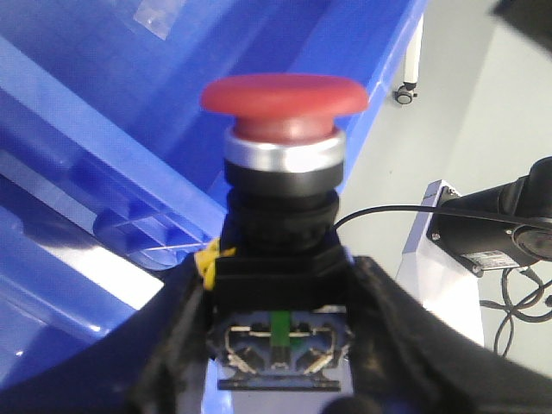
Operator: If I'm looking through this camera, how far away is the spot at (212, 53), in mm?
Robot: 393 mm.
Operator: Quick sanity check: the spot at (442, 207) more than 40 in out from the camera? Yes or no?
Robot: No.
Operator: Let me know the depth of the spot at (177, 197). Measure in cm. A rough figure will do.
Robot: 18 cm.
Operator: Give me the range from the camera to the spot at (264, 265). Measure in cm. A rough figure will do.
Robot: 10 cm.
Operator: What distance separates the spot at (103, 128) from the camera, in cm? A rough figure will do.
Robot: 17 cm.
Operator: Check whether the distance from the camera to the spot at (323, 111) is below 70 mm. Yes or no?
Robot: No.
